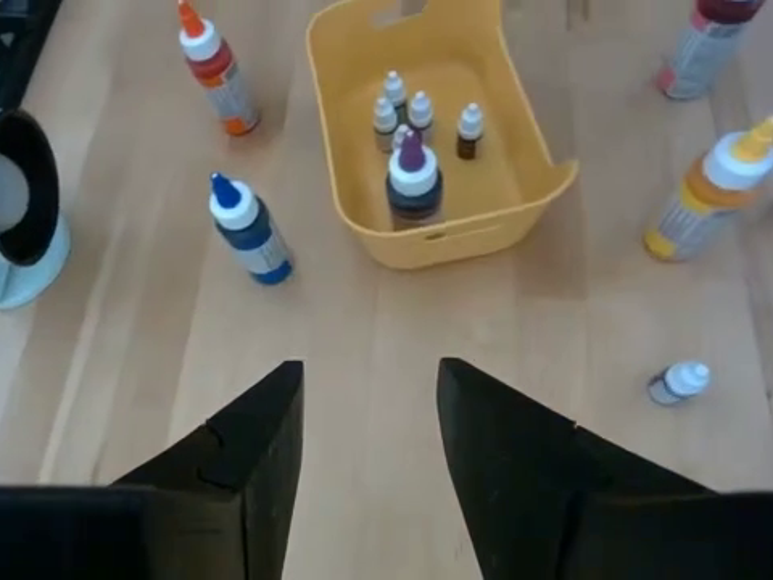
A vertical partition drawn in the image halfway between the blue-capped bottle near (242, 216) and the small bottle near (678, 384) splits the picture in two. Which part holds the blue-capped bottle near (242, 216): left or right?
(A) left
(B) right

A

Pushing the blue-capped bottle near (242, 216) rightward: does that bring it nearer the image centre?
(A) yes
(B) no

A

